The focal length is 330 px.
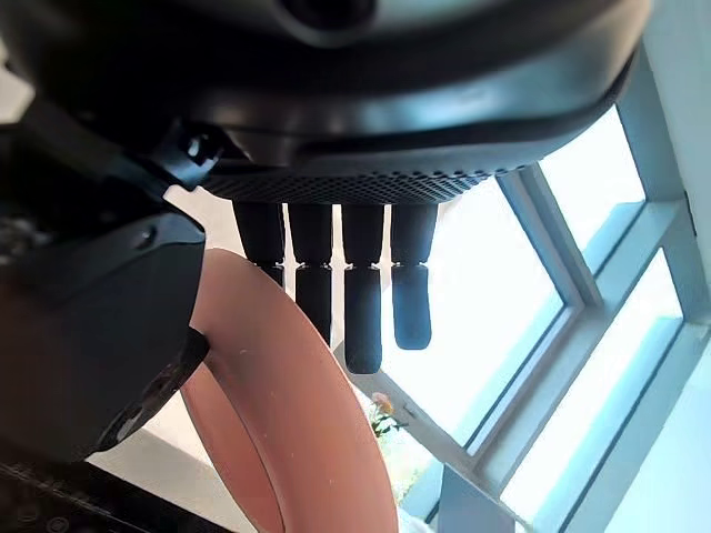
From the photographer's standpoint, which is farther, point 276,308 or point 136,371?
point 276,308

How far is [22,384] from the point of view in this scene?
57 millimetres

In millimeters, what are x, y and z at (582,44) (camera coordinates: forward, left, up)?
(43, -30, 30)

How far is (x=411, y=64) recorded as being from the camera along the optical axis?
1.78 inches

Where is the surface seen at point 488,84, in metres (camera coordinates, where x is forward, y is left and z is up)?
(0.047, -0.019, 0.027)

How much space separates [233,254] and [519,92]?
102 mm

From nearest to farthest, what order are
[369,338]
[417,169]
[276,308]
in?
[417,169]
[276,308]
[369,338]

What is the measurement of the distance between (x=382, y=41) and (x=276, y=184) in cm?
4.2

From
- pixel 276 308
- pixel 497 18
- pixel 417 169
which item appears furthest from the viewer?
pixel 276 308

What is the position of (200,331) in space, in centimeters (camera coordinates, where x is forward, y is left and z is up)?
(10.2, 4.7, -1.6)

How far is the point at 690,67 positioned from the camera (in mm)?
1164

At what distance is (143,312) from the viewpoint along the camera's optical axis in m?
0.07

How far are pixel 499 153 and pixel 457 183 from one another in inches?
0.70

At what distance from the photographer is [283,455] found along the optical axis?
0.304ft

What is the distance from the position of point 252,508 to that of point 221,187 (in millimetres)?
174

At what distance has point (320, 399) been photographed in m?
0.10

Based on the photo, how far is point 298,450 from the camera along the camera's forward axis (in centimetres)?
9.3

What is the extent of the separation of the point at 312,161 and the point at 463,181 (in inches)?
1.36

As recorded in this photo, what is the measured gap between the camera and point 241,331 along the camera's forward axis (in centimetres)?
10.0

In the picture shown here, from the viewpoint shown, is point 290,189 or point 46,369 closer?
point 46,369

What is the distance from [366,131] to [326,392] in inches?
2.80

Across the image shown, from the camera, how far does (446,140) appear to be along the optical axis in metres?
0.06

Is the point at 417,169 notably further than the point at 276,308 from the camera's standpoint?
No
